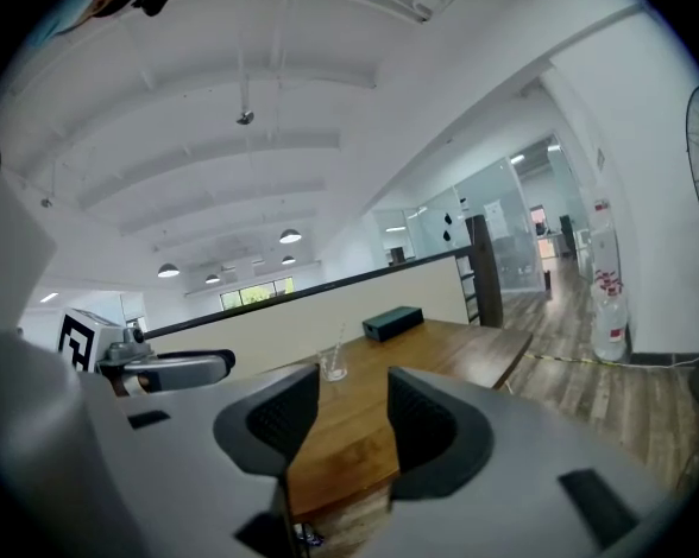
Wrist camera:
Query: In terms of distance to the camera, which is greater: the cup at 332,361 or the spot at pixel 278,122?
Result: the spot at pixel 278,122
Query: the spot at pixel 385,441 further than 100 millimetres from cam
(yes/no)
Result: yes
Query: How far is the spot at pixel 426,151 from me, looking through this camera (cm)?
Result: 161 centimetres
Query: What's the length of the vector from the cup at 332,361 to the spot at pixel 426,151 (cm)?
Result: 216 centimetres
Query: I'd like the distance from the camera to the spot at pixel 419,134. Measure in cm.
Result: 154 centimetres
